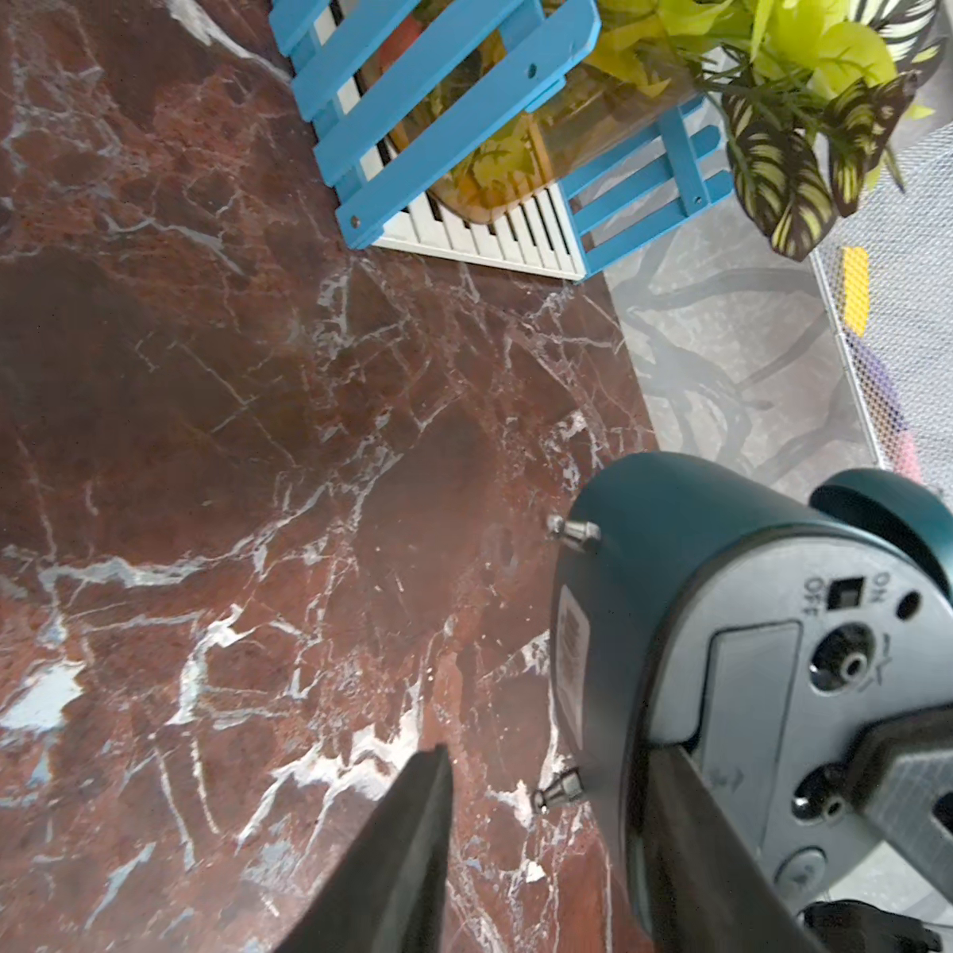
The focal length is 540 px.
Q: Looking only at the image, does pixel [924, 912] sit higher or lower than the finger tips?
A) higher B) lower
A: B)
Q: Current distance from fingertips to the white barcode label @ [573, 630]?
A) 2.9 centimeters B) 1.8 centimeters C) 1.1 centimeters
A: A)
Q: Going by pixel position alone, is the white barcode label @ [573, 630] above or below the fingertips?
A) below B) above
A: B)
